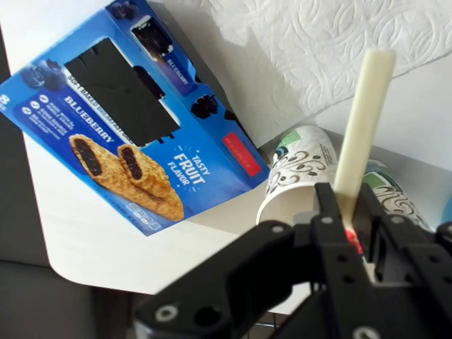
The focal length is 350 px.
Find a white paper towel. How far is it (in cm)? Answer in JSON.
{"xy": [280, 48], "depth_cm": 30.3}
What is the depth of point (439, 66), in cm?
31.5
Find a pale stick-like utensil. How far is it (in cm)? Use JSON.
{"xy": [370, 90], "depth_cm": 13.1}
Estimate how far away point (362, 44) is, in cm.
30.3
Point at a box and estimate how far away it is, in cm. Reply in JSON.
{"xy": [108, 99], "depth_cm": 28.8}
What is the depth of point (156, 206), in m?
0.361
